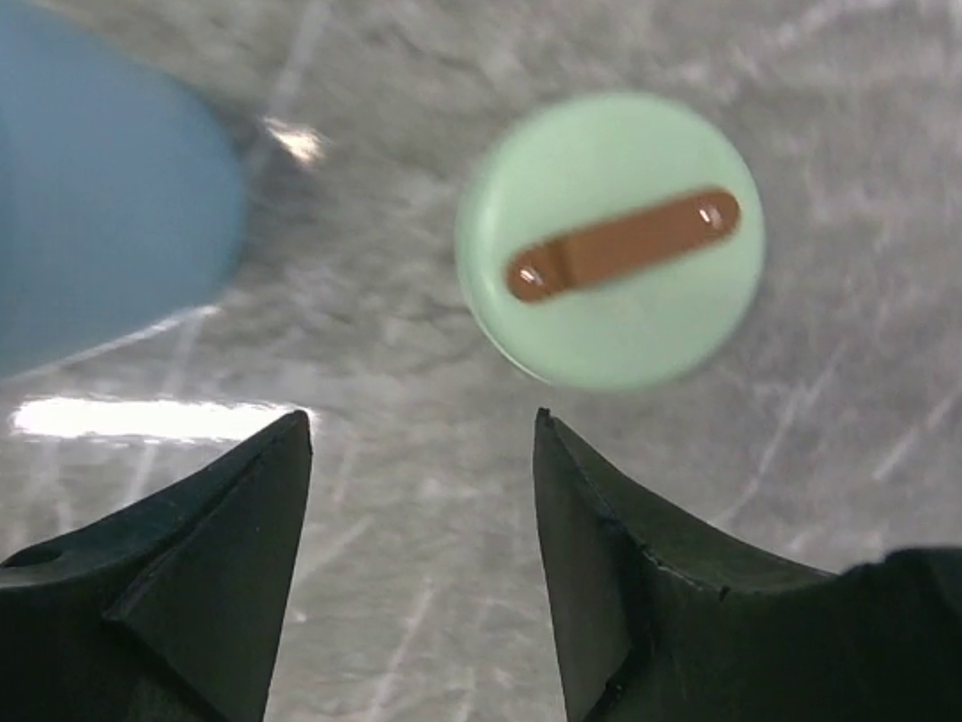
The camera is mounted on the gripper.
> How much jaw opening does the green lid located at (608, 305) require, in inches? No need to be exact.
Approximately 4 in
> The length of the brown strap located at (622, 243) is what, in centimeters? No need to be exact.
Approximately 8 cm
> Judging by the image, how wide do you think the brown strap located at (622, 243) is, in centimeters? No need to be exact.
Approximately 2 cm
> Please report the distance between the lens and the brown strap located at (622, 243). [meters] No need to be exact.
Approximately 0.23 m
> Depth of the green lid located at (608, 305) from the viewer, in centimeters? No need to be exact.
Approximately 24 cm
